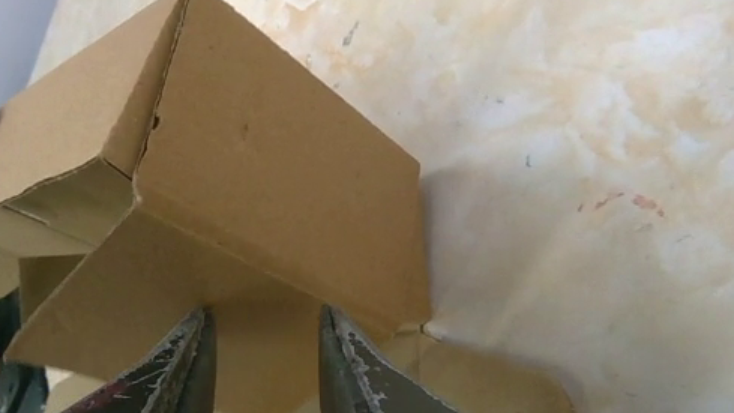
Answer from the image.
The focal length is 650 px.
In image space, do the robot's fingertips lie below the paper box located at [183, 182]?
Yes.
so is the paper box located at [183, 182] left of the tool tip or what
Yes.
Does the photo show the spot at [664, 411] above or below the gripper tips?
Below.
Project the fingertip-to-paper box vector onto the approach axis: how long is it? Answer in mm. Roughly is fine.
9 mm.
